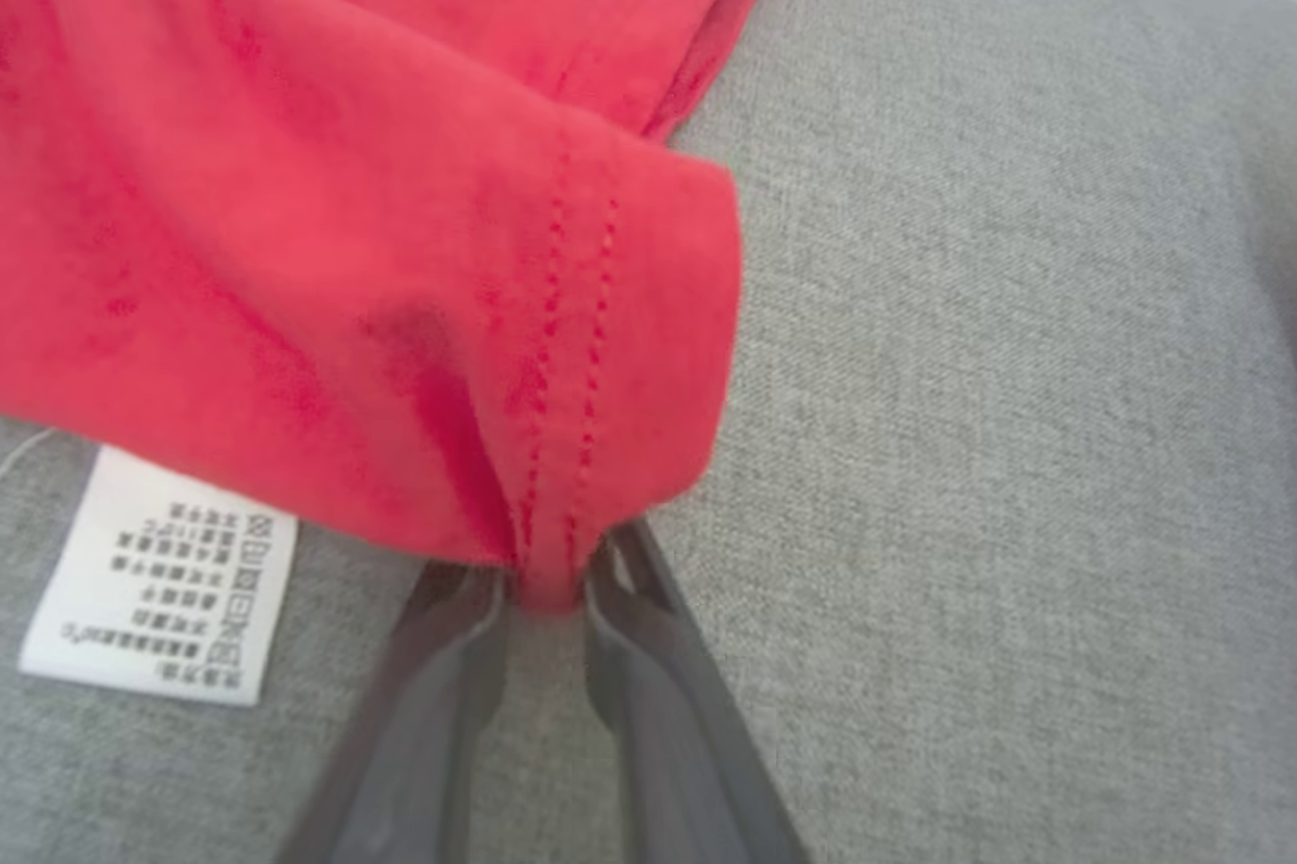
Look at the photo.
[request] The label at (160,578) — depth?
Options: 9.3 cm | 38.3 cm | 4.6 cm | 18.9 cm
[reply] 9.3 cm
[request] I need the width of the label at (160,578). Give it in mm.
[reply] 27 mm
